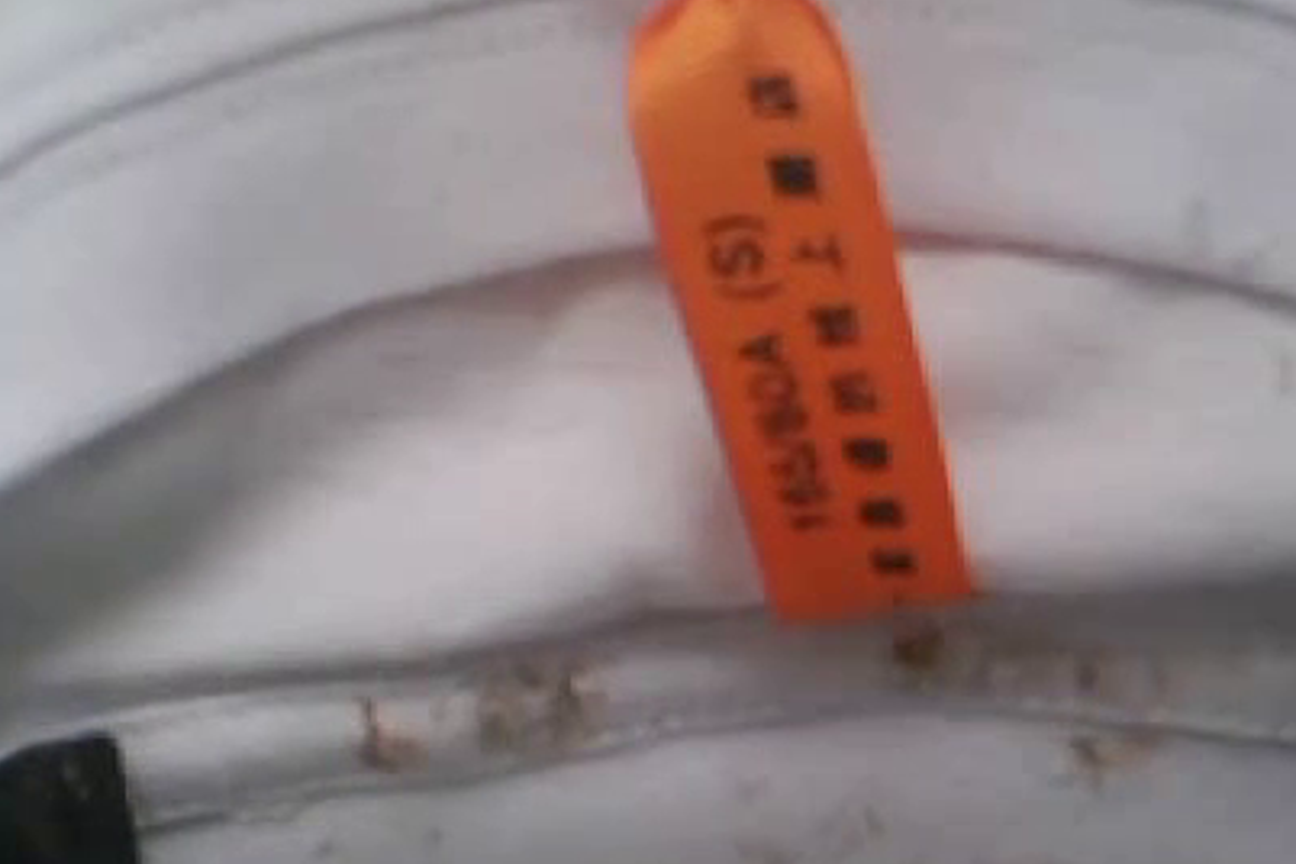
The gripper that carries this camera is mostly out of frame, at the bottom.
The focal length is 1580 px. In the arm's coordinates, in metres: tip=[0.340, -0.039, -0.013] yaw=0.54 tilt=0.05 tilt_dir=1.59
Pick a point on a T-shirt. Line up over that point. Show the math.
T-shirt: pixel (204, 391)
Where the gripper would land: (751, 806)
Error right in the picture ~ -0.040 m
Error up in the picture ~ 0.034 m
Picture right, in the arm's axes = (cos(yaw), sin(yaw)) = (cos(0.54), sin(0.54)) = (0.858, 0.514)
Picture up, in the arm's axes = (-sin(yaw), cos(yaw)) = (-0.514, 0.858)
Move = error right * picture right + error up * picture up = -0.040 * (0.858, 0.514) + 0.034 * (-0.514, 0.858) = (-0.052, 0.009) m
Goal = tip + move = (0.340, -0.039) + (-0.052, 0.009) = (0.288, -0.030) m
Length of the move = sqrt((-0.052)**2 + 0.009**2) = 0.053 m
Already lined up (within 0.02 m)? 0.053 >= 0.02, so no
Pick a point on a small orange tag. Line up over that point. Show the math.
Small orange tag: pixel (778, 246)
Where the gripper would land: (751, 806)
Error right in the picture ~ 0.000 m
Error up in the picture ~ 0.048 m
Picture right, in the arm's axes = (cos(yaw), sin(yaw)) = (cos(0.54), sin(0.54)) = (0.858, 0.514)
Picture up, in the arm's axes = (-sin(yaw), cos(yaw)) = (-0.514, 0.858)
Move = error right * picture right + error up * picture up = 0.000 * (0.858, 0.514) + 0.048 * (-0.514, 0.858) = (-0.025, 0.041) m
Goal = tip + move = (0.340, -0.039) + (-0.025, 0.041) = (0.315, 0.002) m
Length of the move = sqrt((-0.025)**2 + 0.041**2) = 0.048 m
Already lined up (within 0.02 m)? 0.048 >= 0.02, so no
